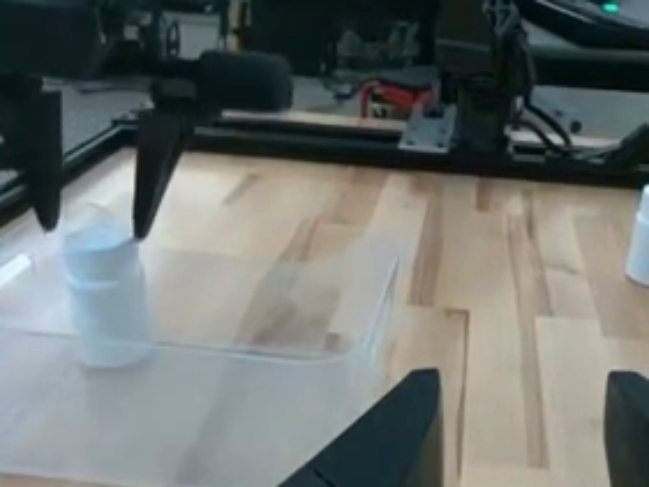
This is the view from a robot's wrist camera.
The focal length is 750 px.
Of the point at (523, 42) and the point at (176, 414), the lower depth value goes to the point at (176, 414).
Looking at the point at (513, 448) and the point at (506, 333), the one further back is the point at (506, 333).
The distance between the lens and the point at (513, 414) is 39.4 cm.
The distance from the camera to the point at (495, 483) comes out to 34.8 cm.
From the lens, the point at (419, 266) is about 54.4 cm away.
